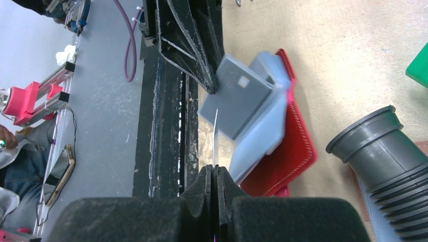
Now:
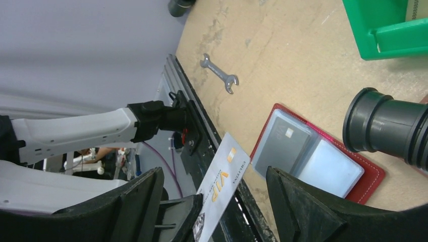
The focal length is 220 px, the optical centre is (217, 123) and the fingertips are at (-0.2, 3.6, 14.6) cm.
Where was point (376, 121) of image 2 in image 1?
[374, 146]
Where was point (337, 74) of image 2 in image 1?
[361, 65]
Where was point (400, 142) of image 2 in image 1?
[380, 177]
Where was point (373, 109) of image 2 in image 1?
[383, 133]
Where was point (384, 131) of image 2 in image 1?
[376, 159]
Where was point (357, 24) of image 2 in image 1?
out of view
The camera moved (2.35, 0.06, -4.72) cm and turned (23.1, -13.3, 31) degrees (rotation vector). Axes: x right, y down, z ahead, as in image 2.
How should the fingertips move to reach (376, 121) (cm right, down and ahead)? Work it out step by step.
Same point in image 1: (374, 146)
Lens distortion: small
Corrected for the turn = (374, 146) rotated by (-23.1, 13.3, -31) degrees = (490, 124)
Parallax in x = 490 - 376 = 114 px
Pixels from centre = 490 - 217 = 273 px
Depth = (focal length * move right - pixels from centre * move ahead) / parallax = (220 * 2.35 - 273 * (-4.72)) / 114 = (517 - (-1288.56)) / 114 = 1805.56 / 114 = 15.8 cm
Right of the camera = (x - centre x) * depth / focal length = (376 - 217) * 15.8 / 220 = 11.4 cm
Down from the camera = (y - centre y) * depth / focal length = (121 - 123) * 15.8 / 220 = -0.1 cm
Offset = (right, down, depth) - fingertips = (11.4, -0.1, 15.8) - (-0.2, 3.6, 14.6) = (11.6, -3.7, 1.2) cm
Is that point where the fingertips would close? no
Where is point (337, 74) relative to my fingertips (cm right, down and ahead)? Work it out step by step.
Same point in image 1: (361, 65)
Lens distortion: small
Corrected for the turn = (361, 65) rotated by (-23.1, 13.3, -31) degrees = (391, 64)
Parallax in x = 391 - 337 = 54 px
Pixels from centre = 391 - 217 = 174 px
Depth = (focal length * move right - pixels from centre * move ahead) / parallax = (220 * 2.35 - 174 * (-4.72)) / 54 = (517 - (-821.28)) / 54 = 1338.28 / 54 = 24.8 cm
Right of the camera = (x - centre x) * depth / focal length = (337 - 217) * 24.8 / 220 = 13.5 cm
Down from the camera = (y - centre y) * depth / focal length = (74 - 123) * 24.8 / 220 = -5.5 cm
Offset = (right, down, depth) - fingertips = (13.5, -5.5, 24.8) - (-0.2, 3.6, 14.6) = (13.7, -9.1, 10.2) cm
Is that point where the fingertips would close? no
